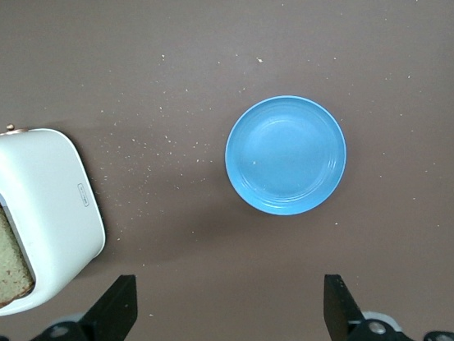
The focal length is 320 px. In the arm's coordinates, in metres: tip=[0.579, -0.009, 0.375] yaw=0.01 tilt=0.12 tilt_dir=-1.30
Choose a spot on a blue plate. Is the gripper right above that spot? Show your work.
Blue plate: at (286, 145)
Where the gripper would land: (238, 154)
Offset right in the image: about 0.080 m
Offset up in the image: about 0.011 m
Image right, in the arm's axes = (cos(yaw), sin(yaw)) = (cos(0.01), sin(0.01)) = (1.000, 0.010)
Image up, in the arm's axes = (-sin(yaw), cos(yaw)) = (-0.010, 1.000)
Move = offset right * image right + offset up * image up = 0.080 * (1.000, 0.010) + 0.011 * (-0.010, 1.000) = (0.080, 0.012) m
Target = tip + move = (0.579, -0.009) + (0.080, 0.012) = (0.659, 0.003) m
Distance to move = sqrt(0.080^2 + 0.012^2) = 0.081 m
Lined up (within 0.02 m)? 0.081 >= 0.02, so no
